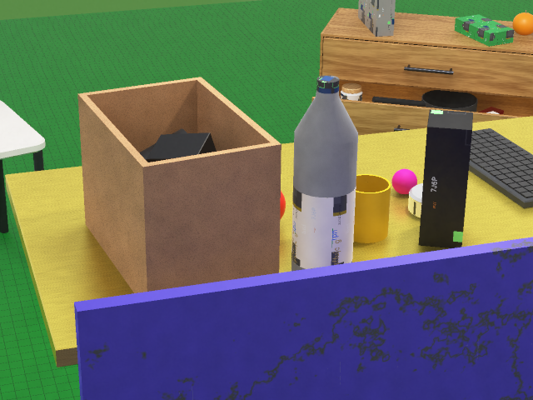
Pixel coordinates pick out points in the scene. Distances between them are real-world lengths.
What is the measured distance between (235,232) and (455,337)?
0.417m

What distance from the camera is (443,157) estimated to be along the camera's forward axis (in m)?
1.794

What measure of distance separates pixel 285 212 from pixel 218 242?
31.0 centimetres

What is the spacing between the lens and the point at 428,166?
1.804m

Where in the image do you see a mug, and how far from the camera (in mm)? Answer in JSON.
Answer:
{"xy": [371, 208], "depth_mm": 1843}

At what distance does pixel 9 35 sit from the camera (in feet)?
19.413

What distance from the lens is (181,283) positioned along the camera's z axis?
1.674 meters

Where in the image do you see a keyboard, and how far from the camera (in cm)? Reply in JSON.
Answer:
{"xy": [502, 166], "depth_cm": 210.2}

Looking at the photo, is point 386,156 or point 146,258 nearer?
point 146,258

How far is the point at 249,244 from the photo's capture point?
1696 millimetres

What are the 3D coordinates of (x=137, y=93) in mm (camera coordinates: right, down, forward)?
(-198, -163, 1853)

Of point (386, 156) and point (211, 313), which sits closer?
point (211, 313)

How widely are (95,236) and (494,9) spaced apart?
490.1cm

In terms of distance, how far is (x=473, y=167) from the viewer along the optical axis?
2.108m

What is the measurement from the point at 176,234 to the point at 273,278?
38.9 cm

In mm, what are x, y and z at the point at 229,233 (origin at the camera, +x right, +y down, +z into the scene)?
(-52, 47, 1674)

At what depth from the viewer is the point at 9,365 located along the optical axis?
10.695 ft

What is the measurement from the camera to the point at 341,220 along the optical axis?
1673mm

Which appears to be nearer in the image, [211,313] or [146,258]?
[211,313]
